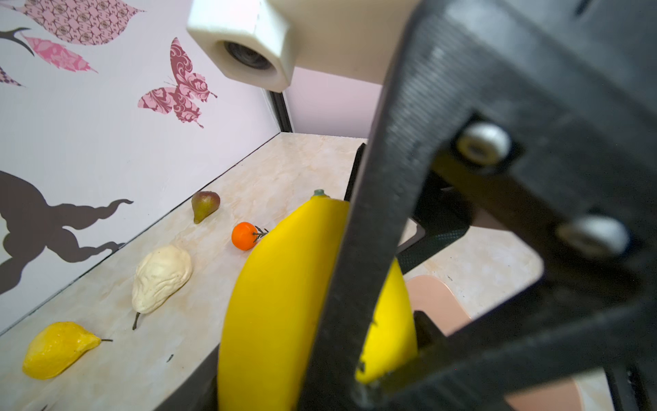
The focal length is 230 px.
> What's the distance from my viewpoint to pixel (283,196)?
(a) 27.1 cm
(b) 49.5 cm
b
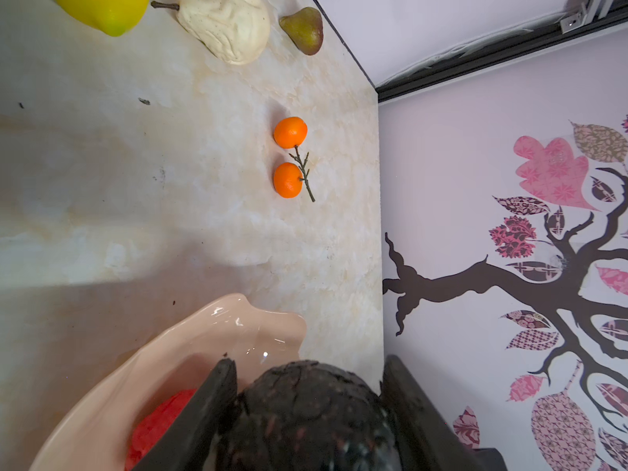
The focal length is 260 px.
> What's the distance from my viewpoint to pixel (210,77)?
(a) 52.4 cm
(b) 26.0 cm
b
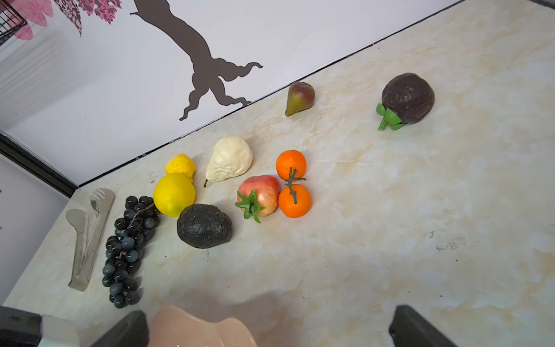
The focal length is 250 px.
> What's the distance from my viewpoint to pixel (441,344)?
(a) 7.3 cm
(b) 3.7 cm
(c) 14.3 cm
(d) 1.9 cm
a
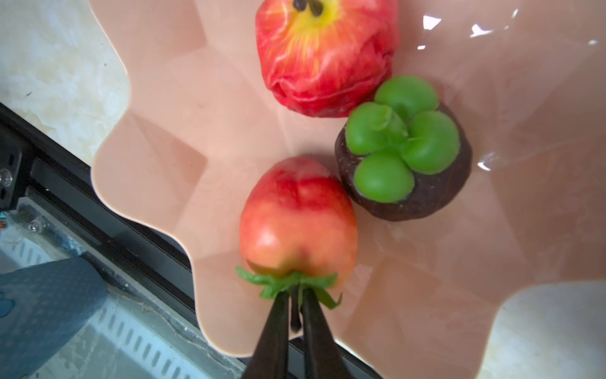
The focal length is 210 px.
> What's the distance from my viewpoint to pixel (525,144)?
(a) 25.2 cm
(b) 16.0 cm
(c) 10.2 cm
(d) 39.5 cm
c
